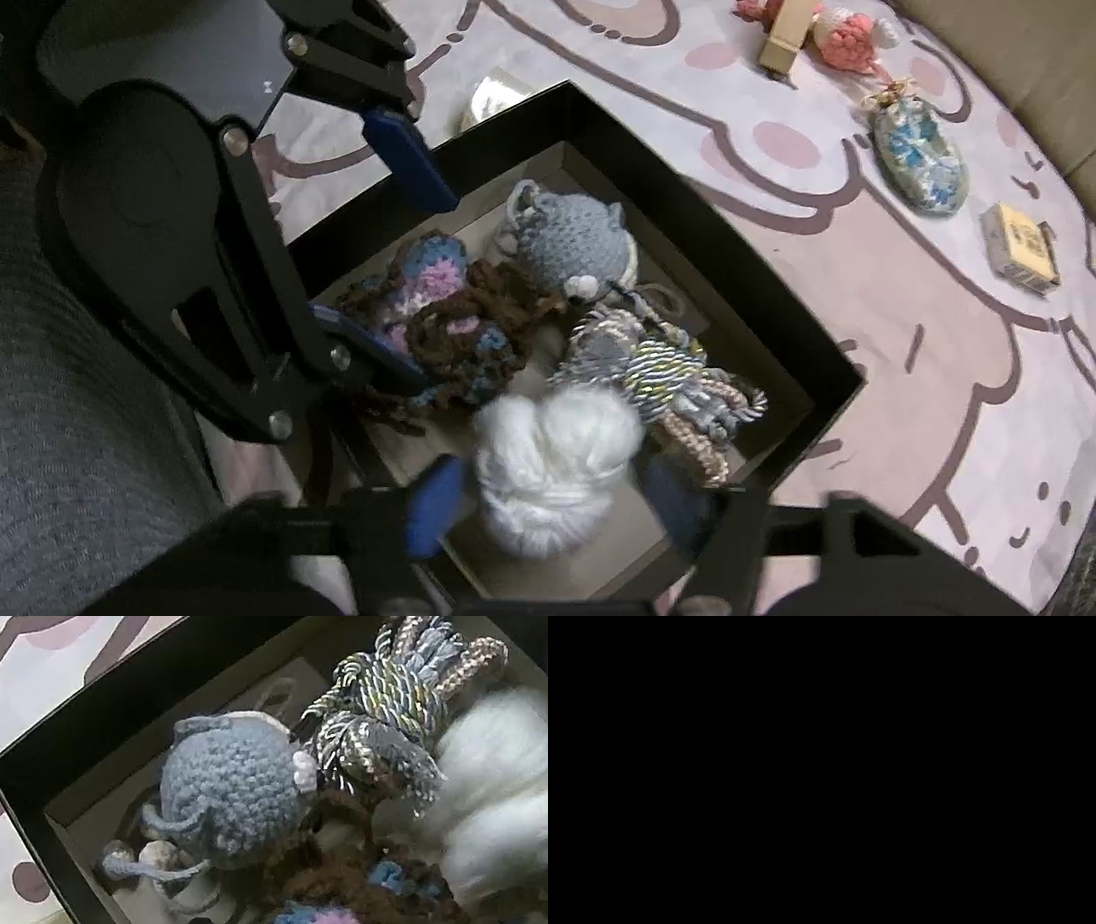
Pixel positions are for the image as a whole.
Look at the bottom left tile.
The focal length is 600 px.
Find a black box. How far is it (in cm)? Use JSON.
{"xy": [212, 655], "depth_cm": 21.1}
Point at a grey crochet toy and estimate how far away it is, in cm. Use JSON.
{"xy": [236, 784], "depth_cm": 18.0}
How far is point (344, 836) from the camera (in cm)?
20.2
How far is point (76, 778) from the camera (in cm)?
19.9
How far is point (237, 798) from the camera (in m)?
0.180
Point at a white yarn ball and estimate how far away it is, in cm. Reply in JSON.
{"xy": [526, 800], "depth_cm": 17.5}
